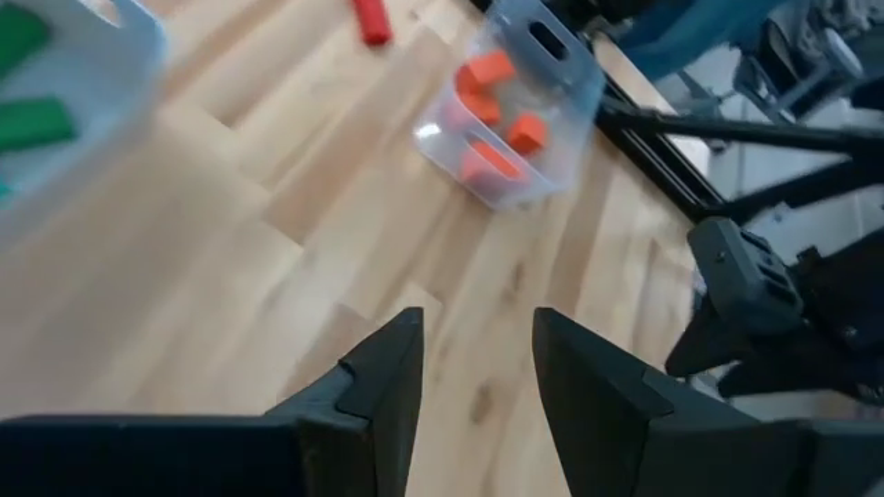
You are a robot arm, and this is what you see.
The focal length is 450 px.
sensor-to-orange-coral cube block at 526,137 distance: 47 cm
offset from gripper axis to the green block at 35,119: Left 25 cm, up 4 cm
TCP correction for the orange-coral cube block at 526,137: Right 7 cm, up 1 cm
